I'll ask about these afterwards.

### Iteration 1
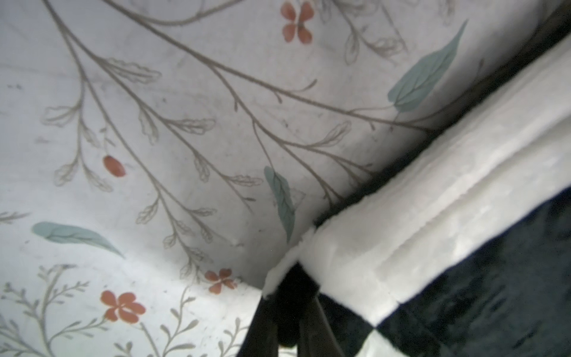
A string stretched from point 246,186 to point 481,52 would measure 4.0 inches.

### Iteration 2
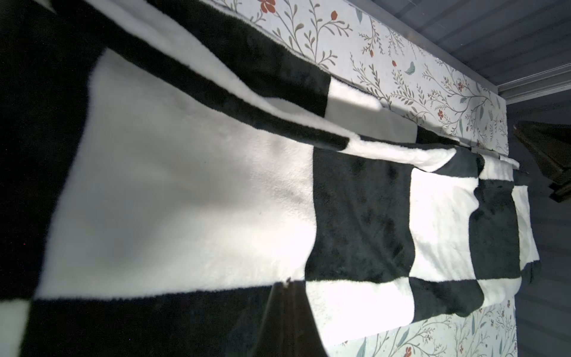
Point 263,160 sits 5.8 inches from the camera.
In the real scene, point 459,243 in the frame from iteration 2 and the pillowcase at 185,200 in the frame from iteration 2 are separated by 14.2 inches, point to point.

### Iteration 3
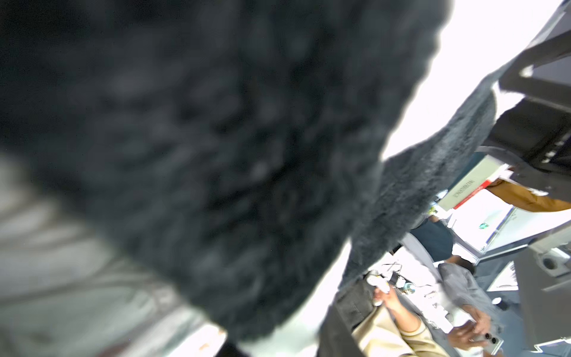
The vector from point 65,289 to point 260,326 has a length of 2.0 inches.
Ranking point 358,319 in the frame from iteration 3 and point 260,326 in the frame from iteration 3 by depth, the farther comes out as point 358,319 in the frame from iteration 3.

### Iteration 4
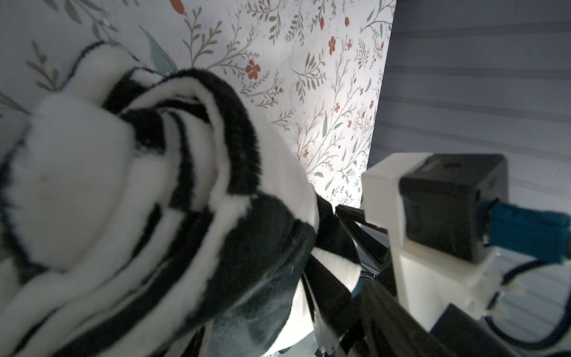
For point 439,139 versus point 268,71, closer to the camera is point 268,71.
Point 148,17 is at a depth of 4.2 inches.
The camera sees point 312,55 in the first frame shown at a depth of 2.8 inches.

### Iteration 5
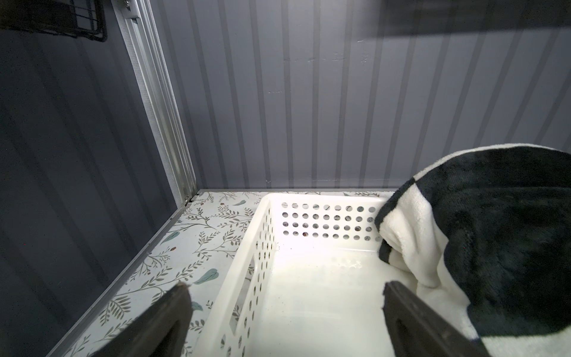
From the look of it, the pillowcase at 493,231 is 5.9 inches from the camera.
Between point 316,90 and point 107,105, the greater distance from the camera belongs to point 316,90.
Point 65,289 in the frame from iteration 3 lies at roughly 1.3 inches from the camera.
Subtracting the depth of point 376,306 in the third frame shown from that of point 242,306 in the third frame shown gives -30.4 inches.
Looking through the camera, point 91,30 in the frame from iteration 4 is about 3.6 inches away.
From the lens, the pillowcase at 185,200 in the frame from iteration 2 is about 4.8 inches away.
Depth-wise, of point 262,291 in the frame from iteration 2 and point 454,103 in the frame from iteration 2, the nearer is point 262,291 in the frame from iteration 2.
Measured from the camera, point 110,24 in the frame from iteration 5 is 12.5 inches away.
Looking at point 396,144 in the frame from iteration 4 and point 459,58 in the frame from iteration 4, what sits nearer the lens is point 459,58 in the frame from iteration 4.
